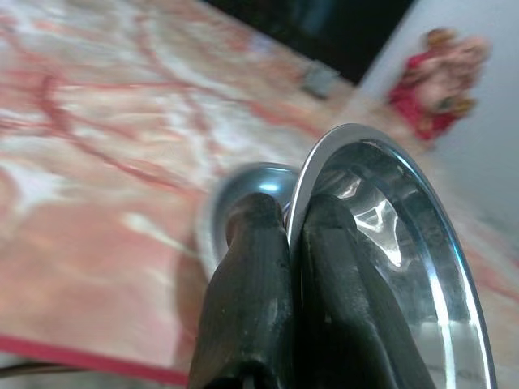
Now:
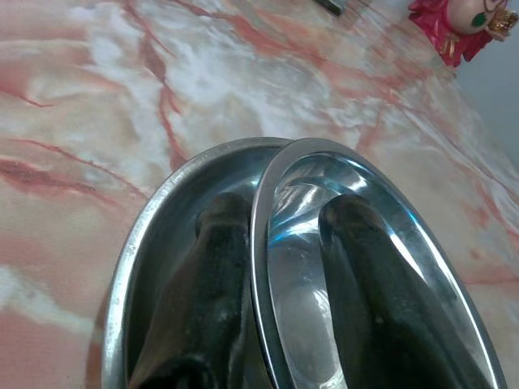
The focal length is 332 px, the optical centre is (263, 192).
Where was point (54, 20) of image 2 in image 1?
[147, 103]
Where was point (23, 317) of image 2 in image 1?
[152, 236]
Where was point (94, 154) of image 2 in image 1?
[175, 170]
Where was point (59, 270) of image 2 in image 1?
[166, 220]
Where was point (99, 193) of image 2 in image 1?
[180, 188]
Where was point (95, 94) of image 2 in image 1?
[172, 141]
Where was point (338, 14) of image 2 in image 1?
[324, 99]
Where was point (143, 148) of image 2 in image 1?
[201, 170]
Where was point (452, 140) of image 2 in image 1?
hidden
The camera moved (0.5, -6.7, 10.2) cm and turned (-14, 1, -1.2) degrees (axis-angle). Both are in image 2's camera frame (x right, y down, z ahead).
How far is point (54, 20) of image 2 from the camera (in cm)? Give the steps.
In image 1: (147, 103)
Lens distortion: small
Corrected for the turn = (147, 103) rotated by (14, -1, 1.2) degrees = (131, 4)
Parallax in x = 131 − 54 = 77 px
Pixels from centre = 131 − 263 = -132 px
Depth = (focal length × move right − pixels from centre × move ahead) / parallax = (332 × 0.5 − (-132) × 10.2) / 77 = (166 − (-1346.4)) / 77 = 1512.4 / 77 = 19.6 cm
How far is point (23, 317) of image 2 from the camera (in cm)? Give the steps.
In image 1: (152, 236)
Lens distortion: small
Corrected for the turn = (152, 236) rotated by (14, -1, 1.2) degrees = (146, 152)
Parallax in y = 152 − 317 = -165 px
Pixels from centre = 152 − 192 = -40 px
Depth = (focal length × move down − pixels from centre × move ahead) / parallax = (332 × (-6.7) − (-40) × 10.2) / (-165) = (-2224.4 − (-408)) / (-165) = -1816.4 / (-165) = 11.0 cm
